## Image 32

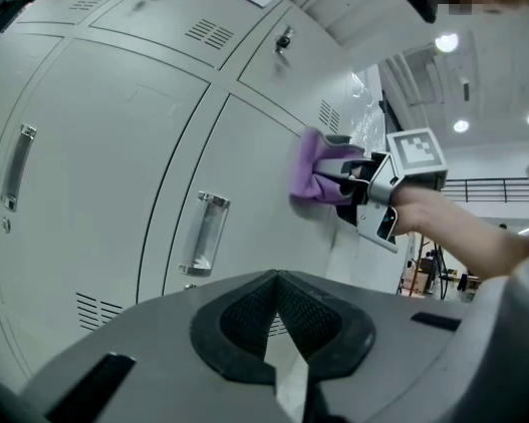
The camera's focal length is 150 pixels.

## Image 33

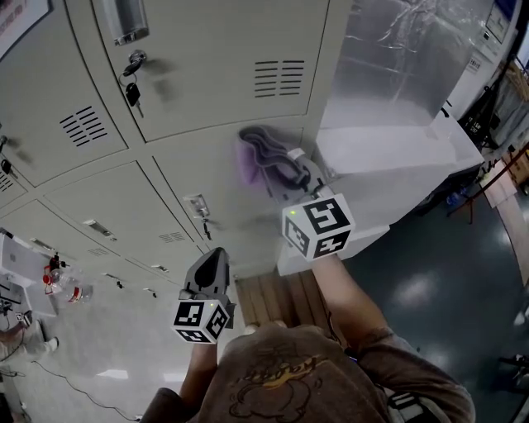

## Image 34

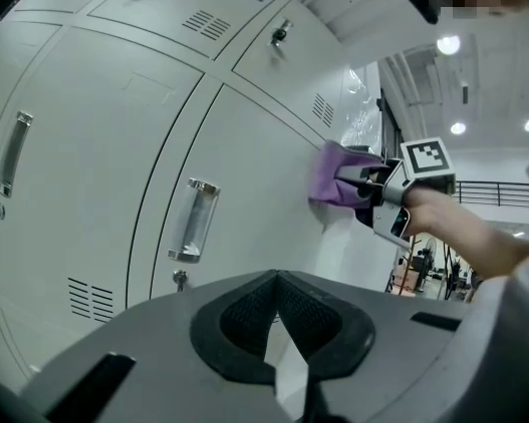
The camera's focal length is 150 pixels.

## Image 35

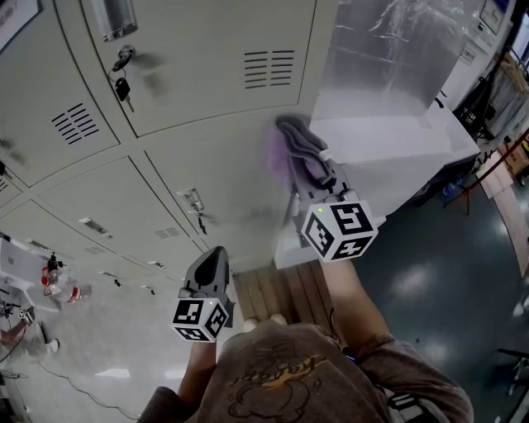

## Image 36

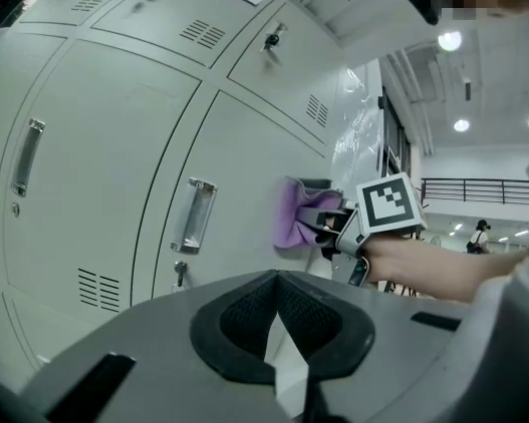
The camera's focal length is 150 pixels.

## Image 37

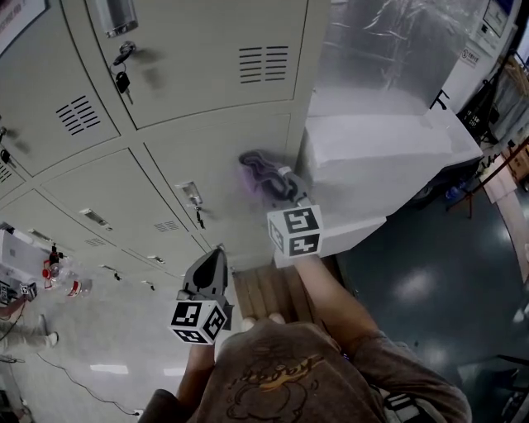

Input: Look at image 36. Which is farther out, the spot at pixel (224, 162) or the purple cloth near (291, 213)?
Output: The purple cloth near (291, 213).
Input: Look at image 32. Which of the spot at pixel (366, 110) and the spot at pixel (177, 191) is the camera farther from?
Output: The spot at pixel (366, 110).
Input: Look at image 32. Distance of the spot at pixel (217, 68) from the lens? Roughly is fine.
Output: 166 millimeters.
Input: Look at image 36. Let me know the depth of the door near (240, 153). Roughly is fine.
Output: 228 millimeters.
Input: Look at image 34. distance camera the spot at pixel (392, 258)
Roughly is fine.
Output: 523 millimeters.
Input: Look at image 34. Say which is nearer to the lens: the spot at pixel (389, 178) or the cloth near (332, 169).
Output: The spot at pixel (389, 178).
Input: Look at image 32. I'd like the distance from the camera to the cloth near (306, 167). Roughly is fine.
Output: 242 millimeters.
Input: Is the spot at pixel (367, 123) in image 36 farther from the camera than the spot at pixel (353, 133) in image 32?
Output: Yes.
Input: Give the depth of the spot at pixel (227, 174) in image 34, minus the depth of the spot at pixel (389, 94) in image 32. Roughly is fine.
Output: -2486 millimeters.
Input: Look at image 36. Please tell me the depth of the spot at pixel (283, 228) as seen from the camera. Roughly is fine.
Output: 276 millimeters.
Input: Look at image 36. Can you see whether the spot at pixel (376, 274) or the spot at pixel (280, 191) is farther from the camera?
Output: The spot at pixel (280, 191).
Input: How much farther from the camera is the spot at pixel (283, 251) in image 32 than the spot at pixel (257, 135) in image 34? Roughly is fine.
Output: 33 millimeters.
